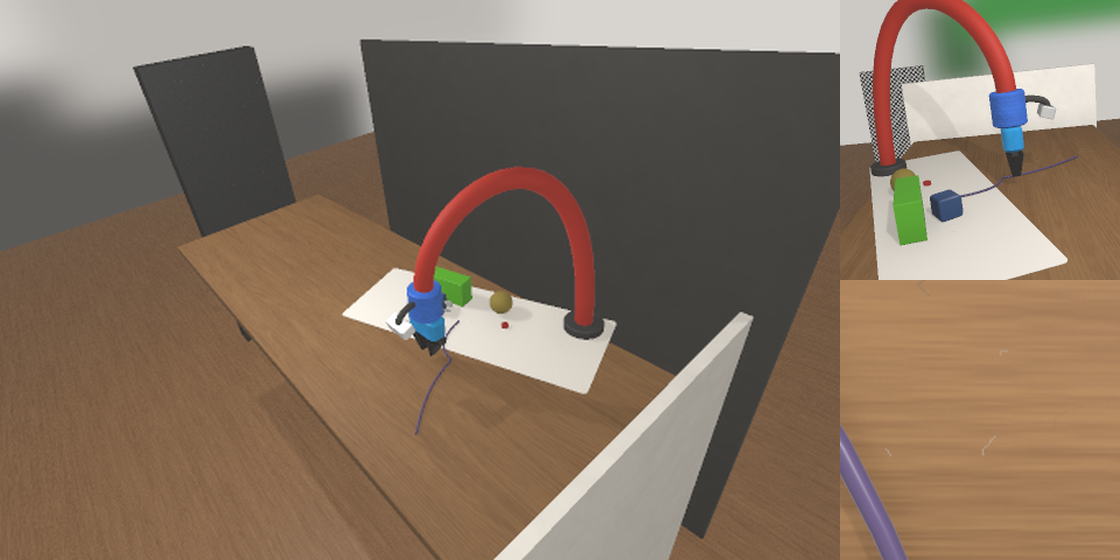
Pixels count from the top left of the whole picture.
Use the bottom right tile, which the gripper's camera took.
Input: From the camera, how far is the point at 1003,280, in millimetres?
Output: 131 mm
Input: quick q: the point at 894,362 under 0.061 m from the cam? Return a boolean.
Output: false
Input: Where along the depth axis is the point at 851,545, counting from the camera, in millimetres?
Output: 148 mm
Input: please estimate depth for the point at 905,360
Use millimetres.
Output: 136 mm
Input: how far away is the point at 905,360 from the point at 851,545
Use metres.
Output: 0.046 m
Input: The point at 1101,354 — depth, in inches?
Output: 5.2 in
